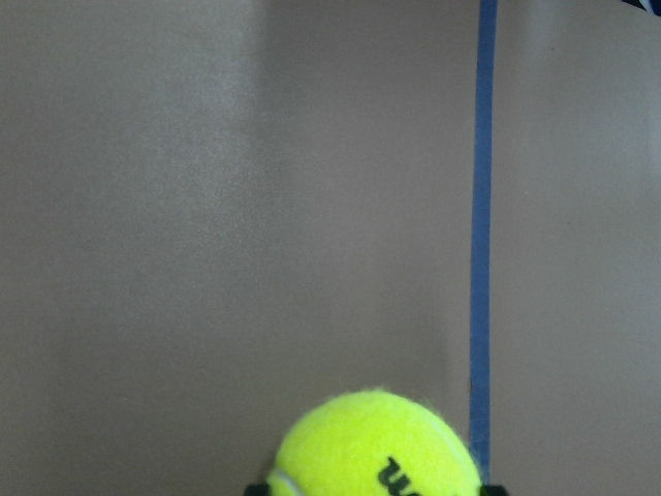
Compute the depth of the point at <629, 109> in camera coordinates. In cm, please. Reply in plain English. Roughly 28.4 centimeters.
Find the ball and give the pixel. <378, 444>
